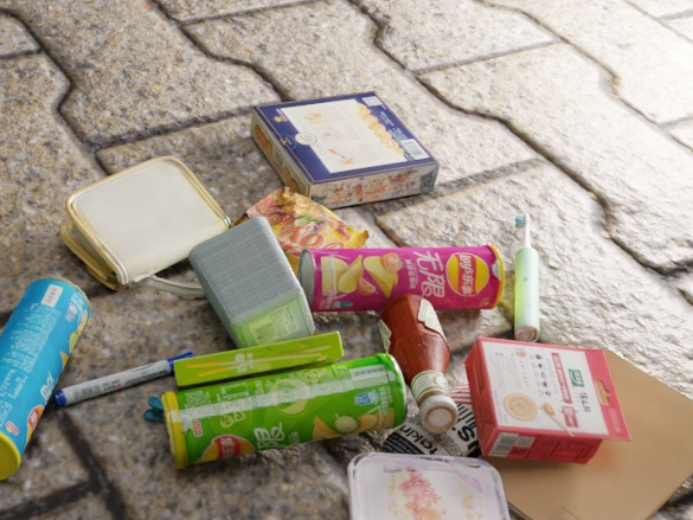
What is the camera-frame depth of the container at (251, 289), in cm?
110.0
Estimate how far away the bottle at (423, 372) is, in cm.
104.8
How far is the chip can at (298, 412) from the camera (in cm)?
99.1
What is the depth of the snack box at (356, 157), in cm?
136.0
